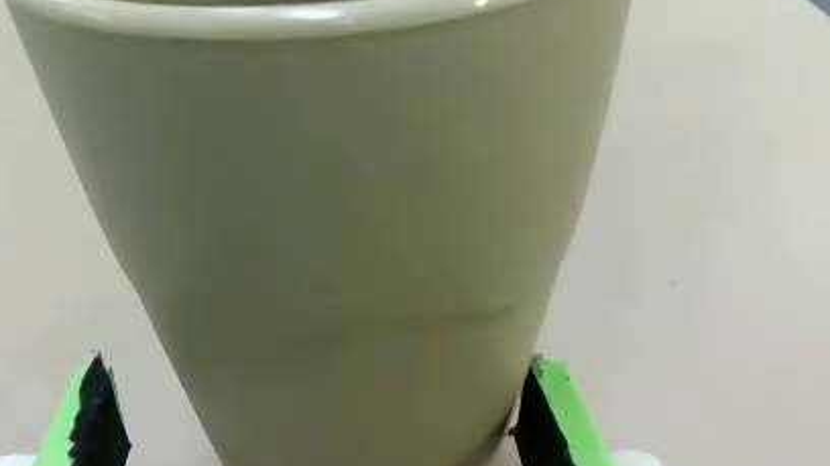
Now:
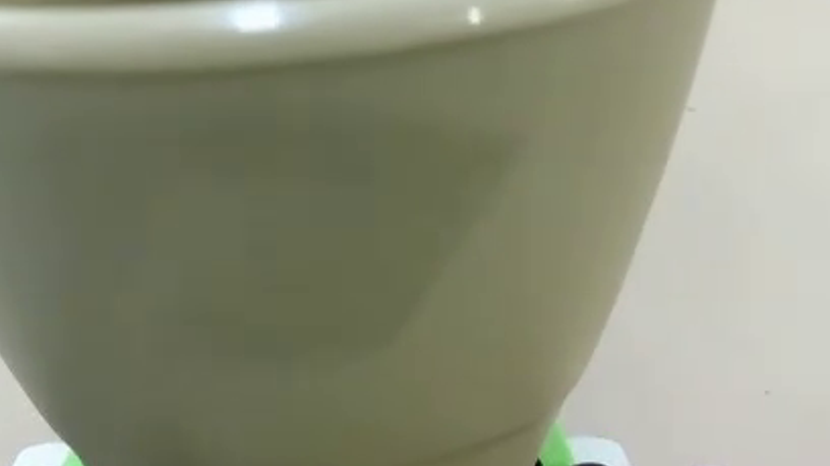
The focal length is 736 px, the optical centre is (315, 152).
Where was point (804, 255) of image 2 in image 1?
[702, 172]
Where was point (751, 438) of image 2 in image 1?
[656, 316]
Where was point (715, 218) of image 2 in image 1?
[621, 145]
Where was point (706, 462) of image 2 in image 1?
[617, 335]
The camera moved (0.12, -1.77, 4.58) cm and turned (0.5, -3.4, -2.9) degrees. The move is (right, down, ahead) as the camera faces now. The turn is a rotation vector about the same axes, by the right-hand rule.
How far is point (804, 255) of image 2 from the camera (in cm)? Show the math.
In image 1: (702, 172)
Lens distortion: too large to triangulate
Depth by eye ~ 22.1 cm
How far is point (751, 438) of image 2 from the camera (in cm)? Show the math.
In image 1: (656, 316)
Lens distortion: too large to triangulate
Depth by eye ~ 17.1 cm
